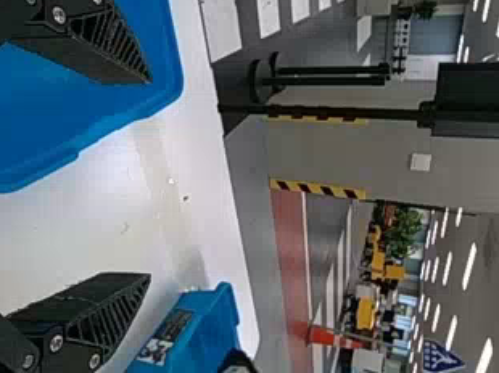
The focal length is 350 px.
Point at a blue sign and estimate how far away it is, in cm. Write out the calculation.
Location: (440, 357)
Edge pixels: (424, 356), (459, 356)
Apparent size = 459 - 424 = 35 px
True size ≈ 40.6 cm
Depth = focal length × true size / apparent size = 350 × 40.6 / 35 = 406.0 cm
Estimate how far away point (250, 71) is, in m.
2.423
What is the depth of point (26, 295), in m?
0.331
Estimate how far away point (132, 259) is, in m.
0.460
